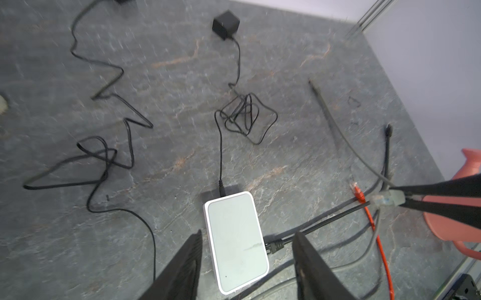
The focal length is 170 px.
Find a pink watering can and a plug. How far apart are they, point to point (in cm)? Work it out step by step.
Pink watering can: at (443, 231), depth ≈ 37.3 cm
Plug: at (226, 23), depth ≈ 34.4 cm
Offset in the image plane ≈ 63.1 cm
Depth offset = 37.3 - 34.4 = 2.9 cm
Straight-line distance = sqrt(offset in the image plane^2 + depth offset^2) = sqrt(63.1^2 + 2.9^2) = 63.2 cm
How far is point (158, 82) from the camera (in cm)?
28.1
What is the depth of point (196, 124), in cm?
28.0
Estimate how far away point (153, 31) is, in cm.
31.1
